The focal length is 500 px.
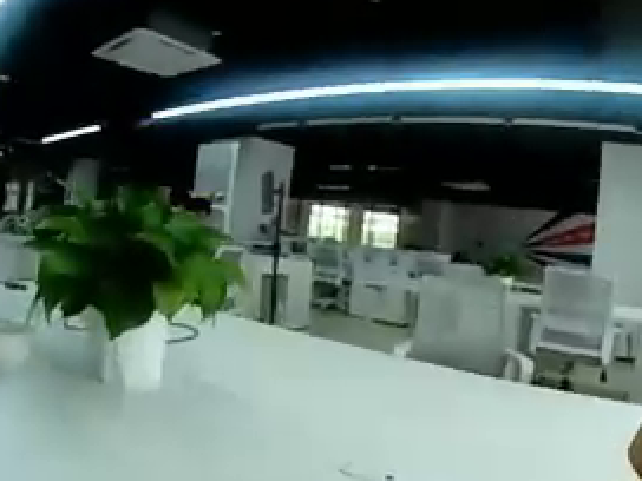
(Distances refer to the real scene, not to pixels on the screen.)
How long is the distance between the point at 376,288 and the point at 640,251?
110.01 inches

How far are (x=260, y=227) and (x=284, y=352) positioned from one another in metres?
4.46

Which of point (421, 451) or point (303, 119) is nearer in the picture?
point (421, 451)

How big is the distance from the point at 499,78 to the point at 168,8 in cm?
267.7

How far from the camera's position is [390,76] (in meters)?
4.12

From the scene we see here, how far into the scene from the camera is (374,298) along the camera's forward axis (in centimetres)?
476.7

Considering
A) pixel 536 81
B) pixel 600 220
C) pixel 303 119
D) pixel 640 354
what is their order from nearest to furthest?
pixel 640 354 → pixel 536 81 → pixel 600 220 → pixel 303 119

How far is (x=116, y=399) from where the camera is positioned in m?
0.69

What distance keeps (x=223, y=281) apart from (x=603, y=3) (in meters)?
2.99

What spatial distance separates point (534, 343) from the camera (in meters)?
2.63

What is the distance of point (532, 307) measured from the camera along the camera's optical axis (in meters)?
2.76

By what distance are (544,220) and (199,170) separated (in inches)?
150.27

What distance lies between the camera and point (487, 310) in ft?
8.60

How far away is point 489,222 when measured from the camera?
4.95 meters

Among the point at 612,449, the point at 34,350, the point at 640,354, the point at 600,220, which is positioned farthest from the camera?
the point at 600,220

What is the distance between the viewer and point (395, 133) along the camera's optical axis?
5.33 m

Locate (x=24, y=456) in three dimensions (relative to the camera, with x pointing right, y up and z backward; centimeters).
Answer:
(-35.1, -23.1, -45.9)

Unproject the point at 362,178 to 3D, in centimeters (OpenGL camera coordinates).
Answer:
(44.5, 68.7, -545.1)

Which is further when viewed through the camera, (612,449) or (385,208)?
(385,208)

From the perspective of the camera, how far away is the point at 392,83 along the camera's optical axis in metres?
4.10

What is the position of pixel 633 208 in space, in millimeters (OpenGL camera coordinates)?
(3222, 388, -4465)

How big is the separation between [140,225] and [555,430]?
2.346ft

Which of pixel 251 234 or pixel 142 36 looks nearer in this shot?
pixel 142 36
